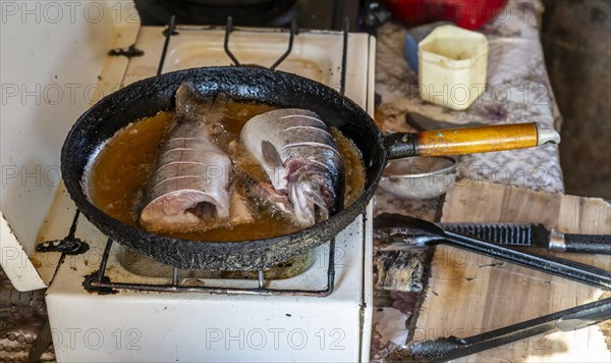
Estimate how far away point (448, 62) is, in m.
1.658
